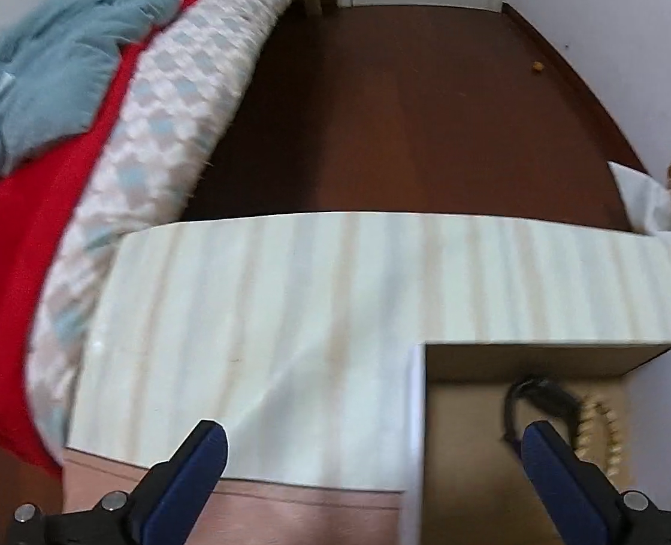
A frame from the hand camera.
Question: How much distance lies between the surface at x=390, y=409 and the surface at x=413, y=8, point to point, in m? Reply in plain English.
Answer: Estimated: 2.160 m.

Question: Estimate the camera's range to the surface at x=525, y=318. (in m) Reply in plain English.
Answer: It's 0.246 m away.

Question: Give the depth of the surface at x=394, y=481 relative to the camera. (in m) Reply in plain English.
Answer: About 0.201 m.

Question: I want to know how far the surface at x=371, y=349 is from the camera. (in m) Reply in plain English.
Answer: About 0.247 m from the camera.

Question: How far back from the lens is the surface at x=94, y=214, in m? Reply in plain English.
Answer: Approximately 0.323 m.

